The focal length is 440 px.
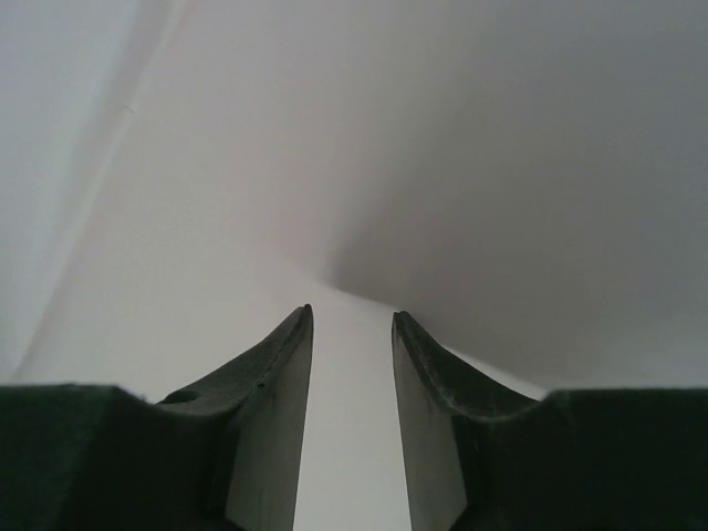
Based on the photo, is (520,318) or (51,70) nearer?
(520,318)

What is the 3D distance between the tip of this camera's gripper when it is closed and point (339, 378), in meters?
0.052

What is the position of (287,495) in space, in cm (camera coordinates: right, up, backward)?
(-1.6, -5.3, -10.0)

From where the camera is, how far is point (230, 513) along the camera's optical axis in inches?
2.54

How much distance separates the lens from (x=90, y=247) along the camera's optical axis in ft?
0.715

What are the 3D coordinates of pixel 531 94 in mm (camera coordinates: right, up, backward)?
(57, 55, -141)

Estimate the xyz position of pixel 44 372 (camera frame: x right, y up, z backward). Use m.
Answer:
(-0.184, -0.064, -0.255)

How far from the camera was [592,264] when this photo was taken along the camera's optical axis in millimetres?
147

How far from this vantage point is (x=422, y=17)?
0.145 metres

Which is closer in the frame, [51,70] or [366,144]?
[366,144]

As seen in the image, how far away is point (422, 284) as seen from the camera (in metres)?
0.168

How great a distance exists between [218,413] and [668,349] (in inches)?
6.01

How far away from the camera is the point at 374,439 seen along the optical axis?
0.633 feet

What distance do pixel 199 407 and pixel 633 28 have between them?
0.504 ft

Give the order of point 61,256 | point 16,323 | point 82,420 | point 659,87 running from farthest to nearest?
point 16,323 > point 61,256 > point 659,87 > point 82,420

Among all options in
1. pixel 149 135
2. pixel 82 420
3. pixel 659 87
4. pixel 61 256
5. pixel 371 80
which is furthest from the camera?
pixel 61 256

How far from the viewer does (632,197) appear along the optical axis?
0.139 meters

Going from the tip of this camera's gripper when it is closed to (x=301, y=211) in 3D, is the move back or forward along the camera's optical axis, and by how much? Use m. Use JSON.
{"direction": "forward", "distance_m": 0.027}

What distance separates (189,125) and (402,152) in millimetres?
92

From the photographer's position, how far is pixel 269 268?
188 millimetres

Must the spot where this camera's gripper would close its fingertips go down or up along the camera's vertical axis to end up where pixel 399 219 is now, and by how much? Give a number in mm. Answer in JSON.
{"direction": "up", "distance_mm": 36}

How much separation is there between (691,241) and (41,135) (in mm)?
275

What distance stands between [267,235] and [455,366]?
11.3 cm

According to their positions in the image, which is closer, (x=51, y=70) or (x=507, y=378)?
(x=507, y=378)

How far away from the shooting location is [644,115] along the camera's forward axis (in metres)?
0.133

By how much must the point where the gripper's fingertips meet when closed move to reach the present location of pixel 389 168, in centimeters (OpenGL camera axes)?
(1.4, 5.4, -1.2)

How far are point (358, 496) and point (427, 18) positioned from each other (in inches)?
7.95
